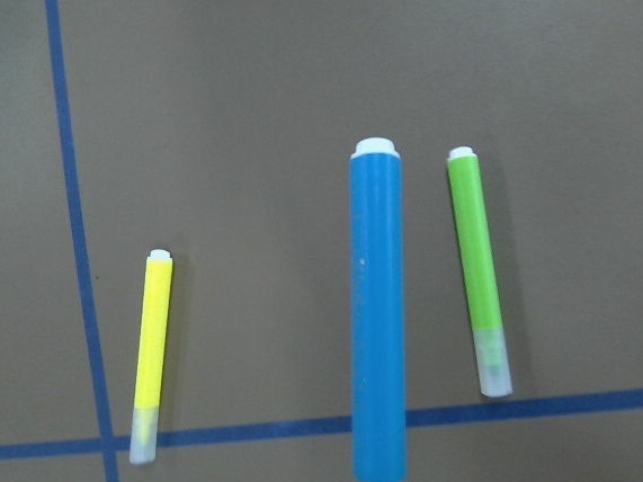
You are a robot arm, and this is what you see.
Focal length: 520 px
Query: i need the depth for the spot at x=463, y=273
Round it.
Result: Approximately 0.28 m
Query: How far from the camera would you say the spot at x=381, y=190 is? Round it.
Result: Approximately 0.15 m
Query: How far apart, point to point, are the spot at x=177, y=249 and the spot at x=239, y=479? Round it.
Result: Approximately 0.15 m
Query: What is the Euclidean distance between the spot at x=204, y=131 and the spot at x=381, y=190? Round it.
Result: Approximately 0.21 m
